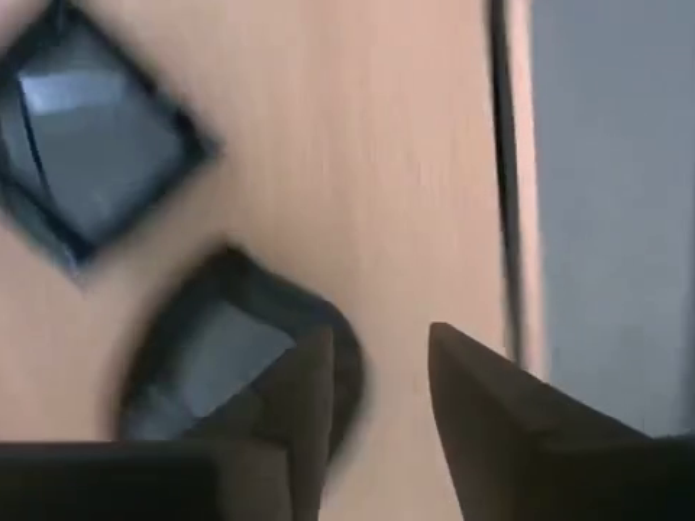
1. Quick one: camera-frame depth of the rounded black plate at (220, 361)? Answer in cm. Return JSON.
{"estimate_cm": 18.4}
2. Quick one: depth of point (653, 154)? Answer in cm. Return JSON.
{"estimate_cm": 118.3}
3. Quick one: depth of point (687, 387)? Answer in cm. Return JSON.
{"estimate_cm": 134.5}
